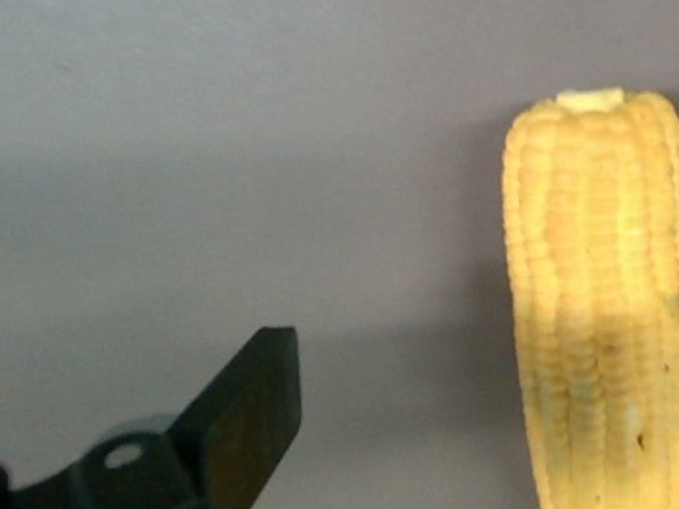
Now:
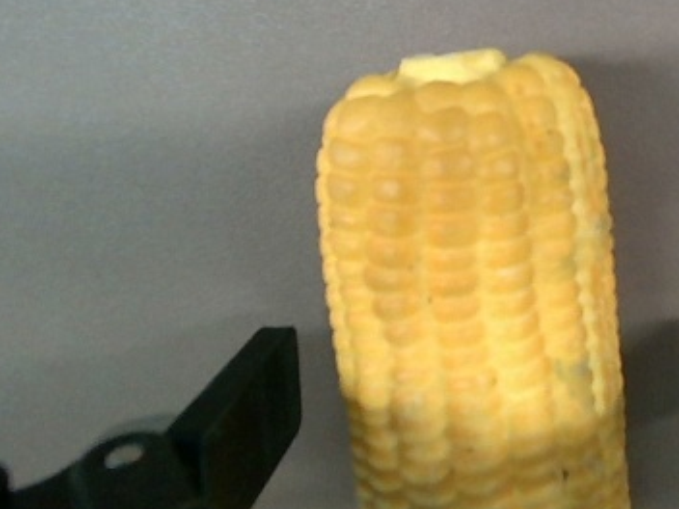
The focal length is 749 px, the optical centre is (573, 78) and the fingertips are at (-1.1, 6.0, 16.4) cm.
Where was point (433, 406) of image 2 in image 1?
[586, 318]
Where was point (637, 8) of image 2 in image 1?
out of view
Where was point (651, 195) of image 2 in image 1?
out of view
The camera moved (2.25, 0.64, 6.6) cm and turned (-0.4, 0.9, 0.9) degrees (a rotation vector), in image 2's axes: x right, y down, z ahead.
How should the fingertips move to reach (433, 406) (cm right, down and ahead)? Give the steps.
Same point in image 1: (586, 318)
Lens distortion: small
Corrected for the turn = (586, 318) rotated by (0.4, -0.9, -0.9) degrees = (578, 312)
Disparity in x = 578 - 433 = 145 px
Pixels from centre = 578 - 573 = 5 px
Depth = (focal length · move right - pixels from centre · move ahead) / disparity = (749 · 2.25 - 5 · 6.6) / 145 = (1685.25 - 33) / 145 = 1652.25 / 145 = 11.4 cm
Right of the camera = (x - centre x) · depth / focal length = (433 - 573) · 11.4 / 749 = -2.1 cm
Down from the camera = (y - centre y) · depth / focal length = (406 - 78) · 11.4 / 749 = 5.0 cm
Offset = (right, down, depth) - fingertips = (-2.1, 5.0, 11.4) - (-1.1, 6.0, 16.4) = (-1.0, -1.0, -5.0) cm
If I closed now, would that point be between the fingertips? maybe
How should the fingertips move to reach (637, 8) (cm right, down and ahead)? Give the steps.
Same point in image 1: out of view, so can't triangulate
Estimated depth ≈ 15.4 cm
Right of the camera = (x - centre x) · depth / focal length = (637 - 573) · 15.4 / 749 = 1.3 cm
Down from the camera = (y - centre y) · depth / focal length = (8 - 78) · 15.4 / 749 = -1.4 cm
Offset = (right, down, depth) - fingertips = (1.3, -1.4, 15.4) - (-1.1, 6.0, 16.4) = (2.4, -7.4, -1.0) cm
If I closed now, would that point be between the fingertips? no
